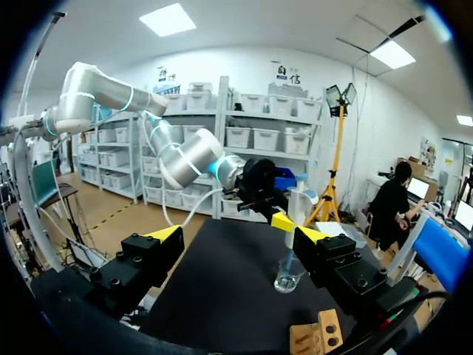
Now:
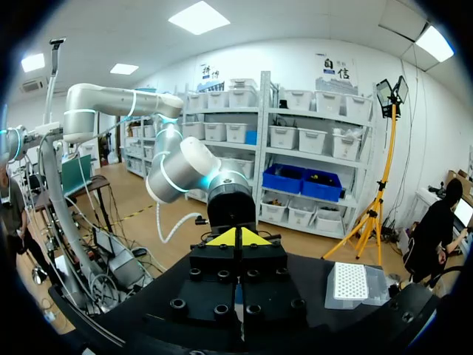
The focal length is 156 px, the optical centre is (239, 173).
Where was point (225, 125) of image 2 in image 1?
[182, 127]
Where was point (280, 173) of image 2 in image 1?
hidden
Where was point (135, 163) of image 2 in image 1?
[89, 171]
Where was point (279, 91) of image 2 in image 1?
[234, 95]
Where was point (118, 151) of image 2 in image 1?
[70, 159]
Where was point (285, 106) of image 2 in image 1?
[240, 109]
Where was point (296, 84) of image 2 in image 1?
[249, 88]
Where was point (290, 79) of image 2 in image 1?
[243, 83]
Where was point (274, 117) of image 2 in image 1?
[229, 119]
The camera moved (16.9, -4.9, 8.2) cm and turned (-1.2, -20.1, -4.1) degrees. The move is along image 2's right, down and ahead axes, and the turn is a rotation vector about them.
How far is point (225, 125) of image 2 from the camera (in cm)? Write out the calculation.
Match in image 1: (182, 127)
Lens distortion: too large to triangulate
Depth by eye ≈ 187.4 cm
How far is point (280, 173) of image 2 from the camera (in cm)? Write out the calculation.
Match in image 1: hidden, so can't triangulate
Depth by eye ≈ 182.0 cm
